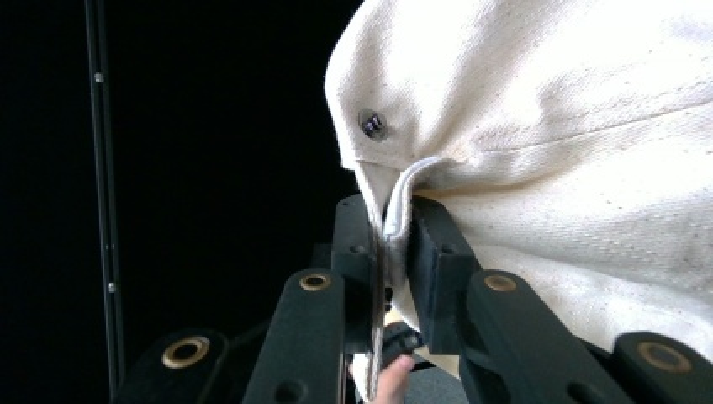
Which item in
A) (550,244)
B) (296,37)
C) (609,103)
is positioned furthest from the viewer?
(296,37)

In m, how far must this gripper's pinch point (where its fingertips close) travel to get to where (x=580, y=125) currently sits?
0.088

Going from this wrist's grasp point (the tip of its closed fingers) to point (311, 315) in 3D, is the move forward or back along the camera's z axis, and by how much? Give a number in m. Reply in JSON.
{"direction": "back", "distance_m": 0.047}

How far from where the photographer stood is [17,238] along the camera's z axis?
0.823 metres

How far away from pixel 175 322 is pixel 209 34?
0.790 m

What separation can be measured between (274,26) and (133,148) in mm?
525

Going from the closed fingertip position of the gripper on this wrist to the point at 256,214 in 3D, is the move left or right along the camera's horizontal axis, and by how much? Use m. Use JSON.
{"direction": "left", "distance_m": 0.307}

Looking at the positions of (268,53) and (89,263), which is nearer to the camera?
(89,263)

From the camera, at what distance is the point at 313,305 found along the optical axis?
0.225 ft

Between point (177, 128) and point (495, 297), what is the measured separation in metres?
1.039

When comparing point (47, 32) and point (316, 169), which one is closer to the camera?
point (47, 32)

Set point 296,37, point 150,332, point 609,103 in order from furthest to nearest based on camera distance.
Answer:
point 296,37 → point 150,332 → point 609,103

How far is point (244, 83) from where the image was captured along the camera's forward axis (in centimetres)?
104.0

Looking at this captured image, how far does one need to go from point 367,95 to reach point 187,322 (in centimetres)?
109.2

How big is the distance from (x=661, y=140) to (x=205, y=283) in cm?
108.5

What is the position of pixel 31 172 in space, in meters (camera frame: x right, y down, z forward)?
(-0.738, -0.066, 0.824)

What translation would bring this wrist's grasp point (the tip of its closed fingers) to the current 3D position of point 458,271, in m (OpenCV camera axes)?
(0.014, 0.009, -0.031)

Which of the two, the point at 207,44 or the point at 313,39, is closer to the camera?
the point at 207,44

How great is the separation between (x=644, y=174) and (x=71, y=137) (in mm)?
1067

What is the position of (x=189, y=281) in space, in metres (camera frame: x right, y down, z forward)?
(-0.464, 0.224, 1.014)

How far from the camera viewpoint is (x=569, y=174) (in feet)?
0.492

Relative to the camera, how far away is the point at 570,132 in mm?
139

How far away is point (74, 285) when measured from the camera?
2.901 ft

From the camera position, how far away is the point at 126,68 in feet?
2.912

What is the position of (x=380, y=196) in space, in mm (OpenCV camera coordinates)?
(7, -2, 105)

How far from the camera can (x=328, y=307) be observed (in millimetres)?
69

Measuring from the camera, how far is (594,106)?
0.134m
